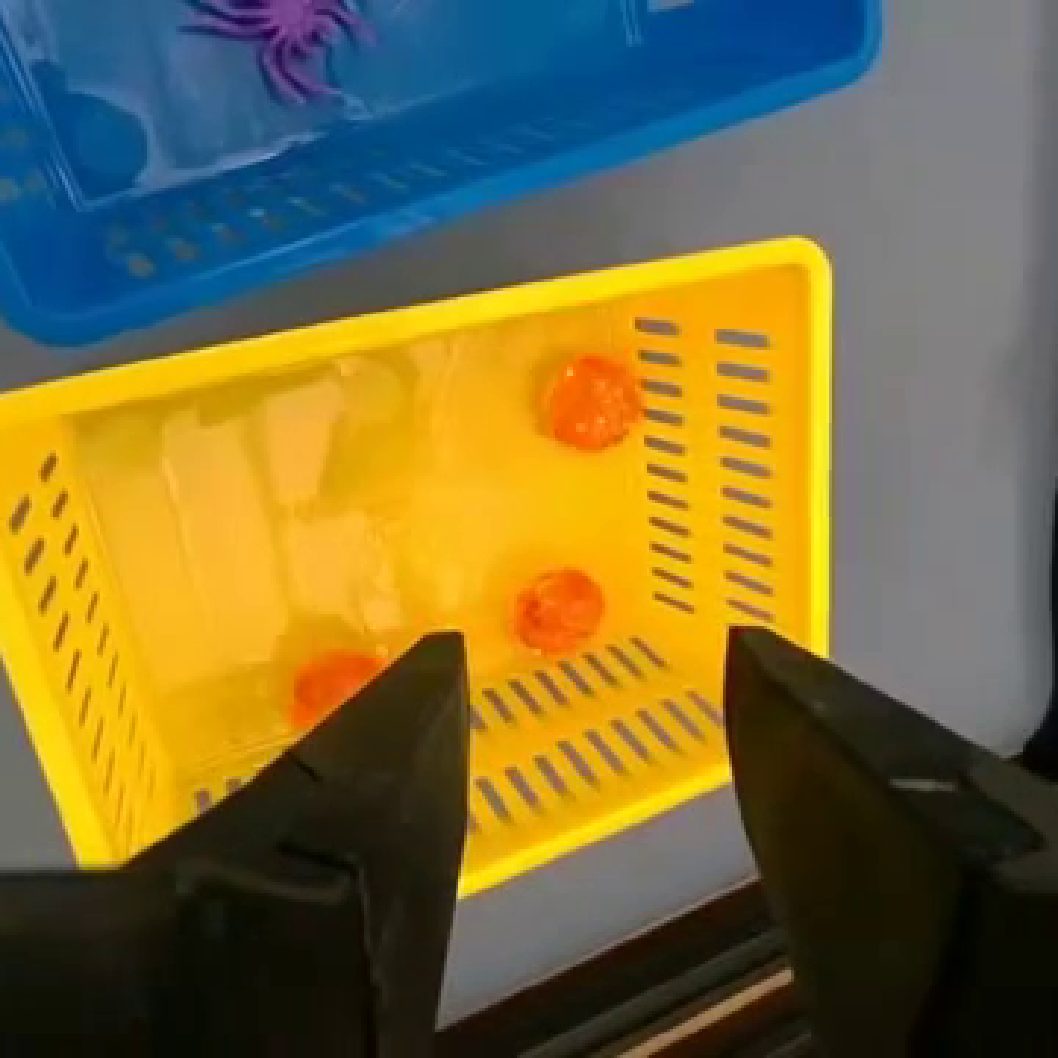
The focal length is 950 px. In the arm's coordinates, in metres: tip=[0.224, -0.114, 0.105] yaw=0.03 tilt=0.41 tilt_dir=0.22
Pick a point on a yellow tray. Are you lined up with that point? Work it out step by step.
Yellow tray: pixel (260, 501)
Going straight down, the gripper lands at: (345, 477)
Error right in the picture ≈ -0.019 m
Error up in the picture ≈ -0.003 m
Picture right, in the arm's axes = (cos(yaw), sin(yaw)) = (cos(0.03), sin(0.03)) = (1.000, 0.030)
Picture up, in the arm's axes = (-sin(yaw), cos(yaw)) = (-0.030, 1.000)
Move = error right × picture right + error up × picture up = -0.019 × (1.000, 0.030) + (-0.003) × (-0.030, 1.000) = (-0.019, -0.004) m
New position = tip + move = (0.224, -0.114) + (-0.019, -0.004) = (0.205, -0.118) m
Distance to move = √((-0.019)² + (-0.004)²) = 0.019 m
Lined up (within 0.02 m)? 0.019 < 0.02, so yes
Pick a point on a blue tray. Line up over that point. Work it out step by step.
Blue tray: pixel (157, 189)
Going straight down, the gripper lands at: (345, 477)
Error right in the picture ≈ -0.034 m
Error up in the picture ≈ 0.059 m
Picture right, in the arm's axes = (cos(yaw), sin(yaw)) = (cos(0.03), sin(0.03)) = (1.000, 0.030)
Picture up, in the arm's axes = (-sin(yaw), cos(yaw)) = (-0.030, 1.000)
Move = error right × picture right + error up × picture up = -0.034 × (1.000, 0.030) + 0.059 × (-0.030, 1.000) = (-0.036, 0.058) m
New position = tip + move = (0.224, -0.114) + (-0.036, 0.058) = (0.188, -0.056) m
Distance to move = √((-0.036)² + 0.058²) = 0.068 m
Lined up before moving (within 0.02 m)? 0.068 ≥ 0.02, so no
